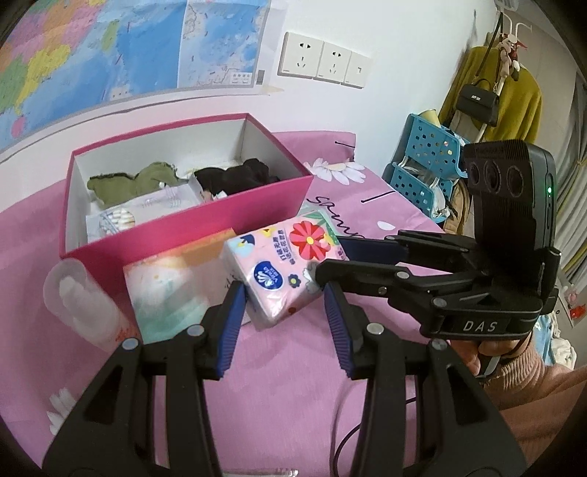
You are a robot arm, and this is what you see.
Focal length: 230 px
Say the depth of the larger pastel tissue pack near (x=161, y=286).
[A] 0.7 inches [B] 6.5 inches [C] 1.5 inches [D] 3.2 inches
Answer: B
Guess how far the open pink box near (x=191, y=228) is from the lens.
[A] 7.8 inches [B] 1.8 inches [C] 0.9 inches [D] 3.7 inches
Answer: A
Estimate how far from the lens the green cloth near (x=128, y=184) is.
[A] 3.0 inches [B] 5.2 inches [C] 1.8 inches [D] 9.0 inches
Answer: D
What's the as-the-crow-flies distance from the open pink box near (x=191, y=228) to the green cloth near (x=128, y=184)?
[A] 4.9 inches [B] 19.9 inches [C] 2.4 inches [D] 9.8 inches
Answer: A
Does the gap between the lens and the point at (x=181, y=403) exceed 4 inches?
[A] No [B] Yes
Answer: A
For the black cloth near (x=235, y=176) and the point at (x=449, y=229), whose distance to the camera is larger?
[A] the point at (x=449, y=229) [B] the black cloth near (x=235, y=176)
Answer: A
